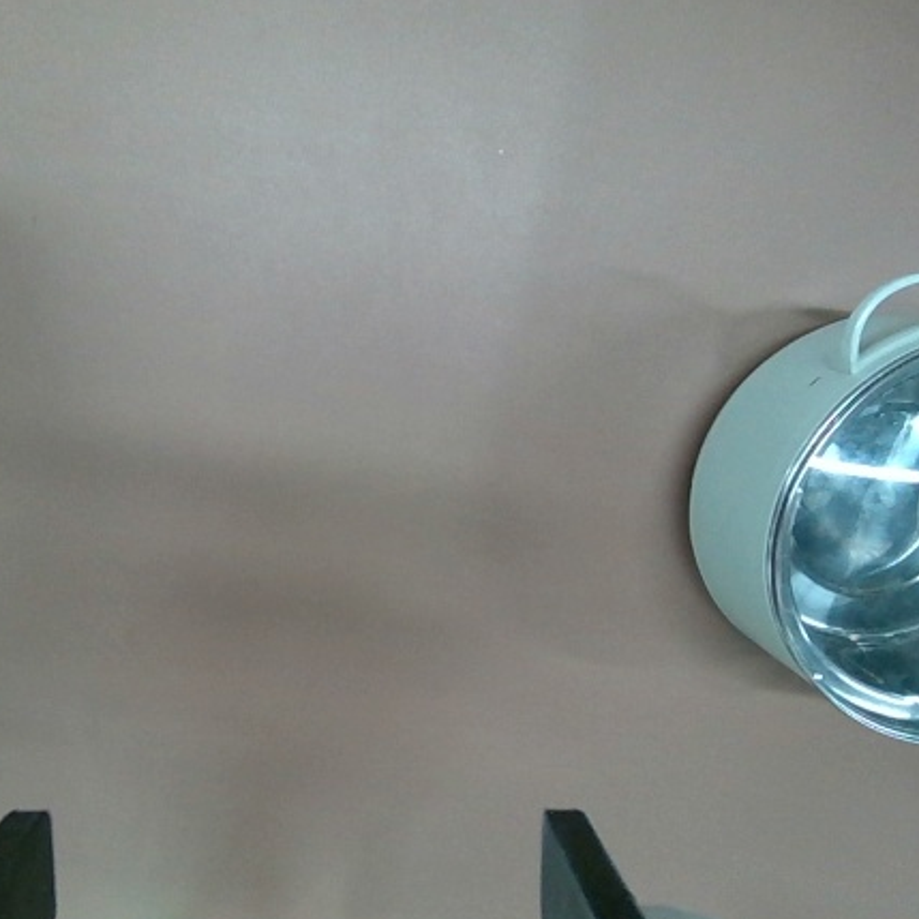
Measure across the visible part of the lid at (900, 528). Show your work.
Real span ≈ 22.0 cm
Edges: (900, 358), (900, 735)
Apparent span = 735 − 358 = 377 px
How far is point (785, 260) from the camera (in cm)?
55.3
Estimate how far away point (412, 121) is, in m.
0.53
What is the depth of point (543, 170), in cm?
53.8
